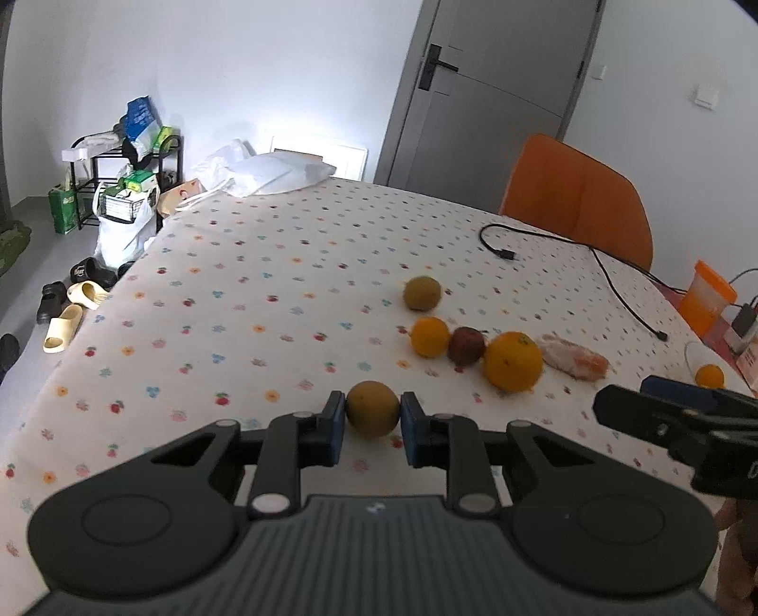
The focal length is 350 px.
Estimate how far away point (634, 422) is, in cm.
12.0
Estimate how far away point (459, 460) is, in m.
0.077
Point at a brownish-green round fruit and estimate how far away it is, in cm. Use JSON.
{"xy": [372, 411], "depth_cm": 13.8}
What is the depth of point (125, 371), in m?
0.155
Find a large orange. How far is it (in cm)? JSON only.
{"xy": [511, 356], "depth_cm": 20.2}
